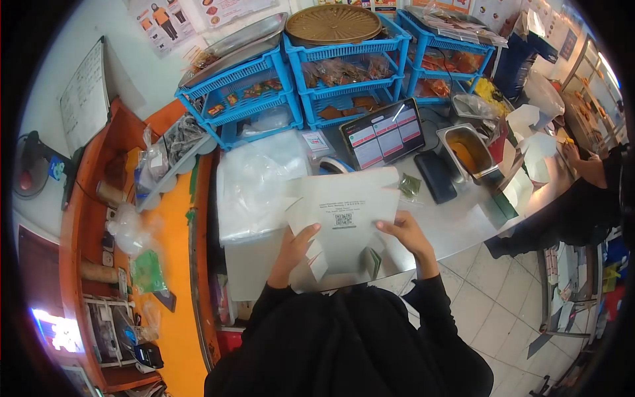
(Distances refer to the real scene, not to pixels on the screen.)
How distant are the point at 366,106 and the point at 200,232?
740 millimetres

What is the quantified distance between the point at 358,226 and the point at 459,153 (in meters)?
0.459

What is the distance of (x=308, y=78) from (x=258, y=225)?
43.7 centimetres

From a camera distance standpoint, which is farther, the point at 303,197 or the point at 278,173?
the point at 278,173

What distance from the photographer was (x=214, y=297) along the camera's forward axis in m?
0.871

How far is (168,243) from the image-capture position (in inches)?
22.34

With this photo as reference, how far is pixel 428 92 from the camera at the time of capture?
2.043 ft

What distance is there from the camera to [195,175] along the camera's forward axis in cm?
66.2

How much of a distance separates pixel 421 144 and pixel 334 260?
0.434m

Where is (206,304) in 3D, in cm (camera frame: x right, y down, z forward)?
(-41.4, 36.7, 55.4)

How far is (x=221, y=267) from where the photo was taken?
959 mm

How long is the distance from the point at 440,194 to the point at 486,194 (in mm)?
180

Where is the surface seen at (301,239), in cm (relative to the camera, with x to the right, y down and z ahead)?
(-3.7, 6.2, 31.3)

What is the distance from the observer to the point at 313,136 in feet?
2.009

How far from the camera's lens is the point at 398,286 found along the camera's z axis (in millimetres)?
1183

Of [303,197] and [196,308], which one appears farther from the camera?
[196,308]

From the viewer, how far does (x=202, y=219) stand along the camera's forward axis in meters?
0.651

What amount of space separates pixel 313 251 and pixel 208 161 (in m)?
0.637

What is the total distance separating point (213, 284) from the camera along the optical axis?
2.947ft

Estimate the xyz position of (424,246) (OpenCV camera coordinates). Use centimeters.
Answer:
(17.5, 8.4, 32.1)
